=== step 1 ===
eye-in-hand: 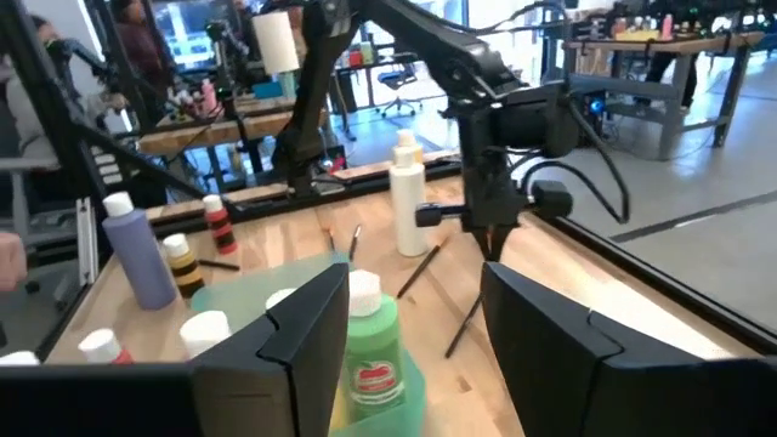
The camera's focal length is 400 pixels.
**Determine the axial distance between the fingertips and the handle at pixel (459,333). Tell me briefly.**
27.5 centimetres.

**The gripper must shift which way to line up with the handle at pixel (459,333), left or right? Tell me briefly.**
Right, no doubt.

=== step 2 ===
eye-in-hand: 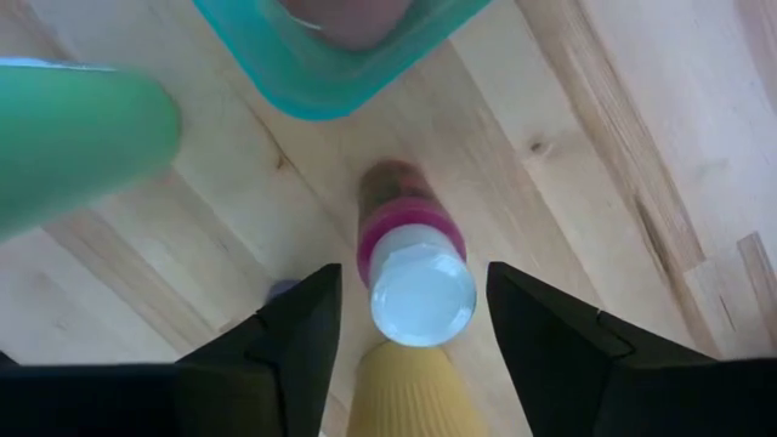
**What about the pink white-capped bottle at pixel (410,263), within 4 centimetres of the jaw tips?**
yes

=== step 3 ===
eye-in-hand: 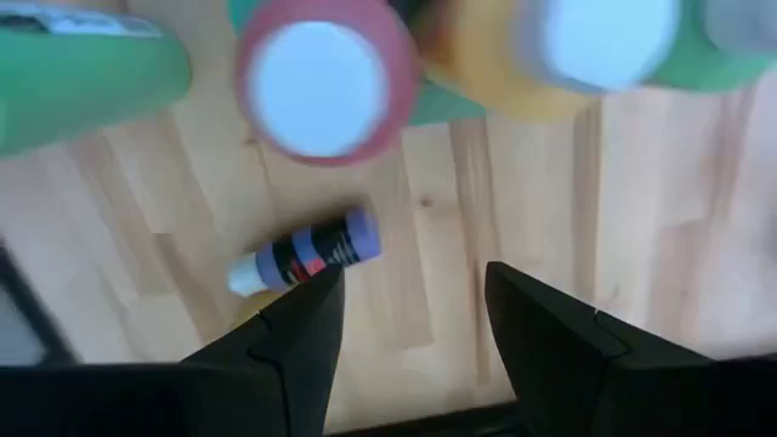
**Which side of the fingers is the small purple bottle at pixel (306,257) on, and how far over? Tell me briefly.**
From here, 6.2 centimetres to the left.

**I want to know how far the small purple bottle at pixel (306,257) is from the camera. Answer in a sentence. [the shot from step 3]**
The small purple bottle at pixel (306,257) sits about 25.3 centimetres away.

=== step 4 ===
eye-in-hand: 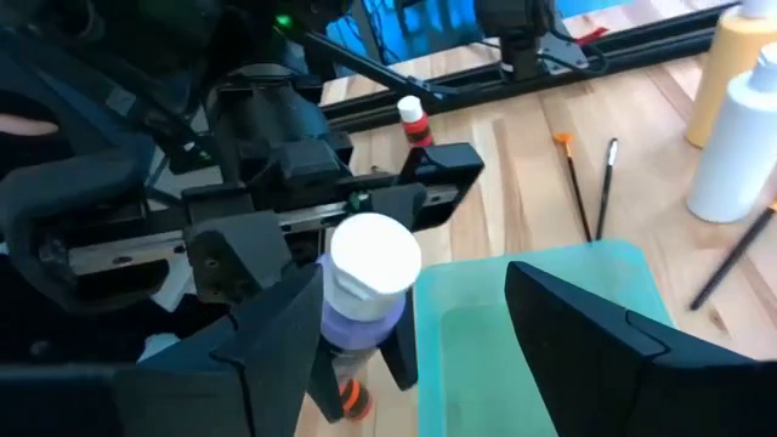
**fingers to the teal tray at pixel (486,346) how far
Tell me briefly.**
29.0 centimetres, roughly.

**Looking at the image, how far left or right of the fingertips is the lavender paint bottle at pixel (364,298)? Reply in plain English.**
For the lavender paint bottle at pixel (364,298): 1.7 centimetres to the left.

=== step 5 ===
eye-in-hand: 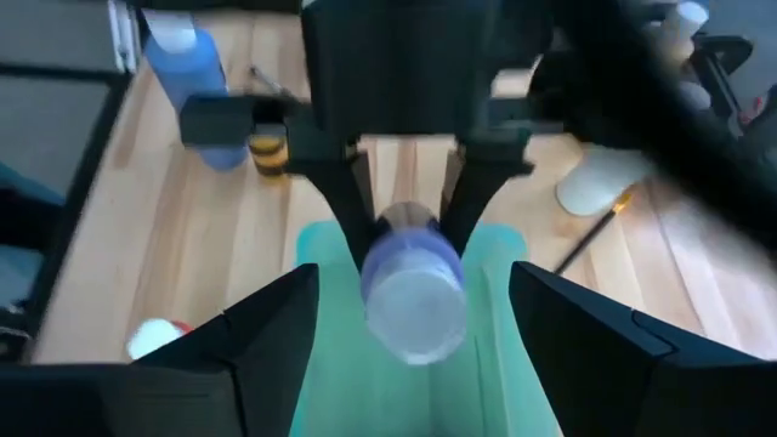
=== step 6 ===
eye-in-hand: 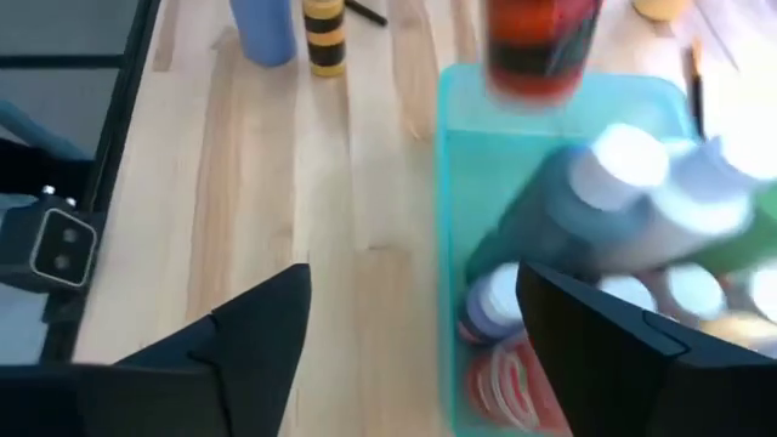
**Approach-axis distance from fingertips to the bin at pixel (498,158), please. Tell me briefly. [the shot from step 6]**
About 24.0 centimetres along the axis.

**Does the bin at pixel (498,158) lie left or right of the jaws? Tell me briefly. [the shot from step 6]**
Going by the photo, right.

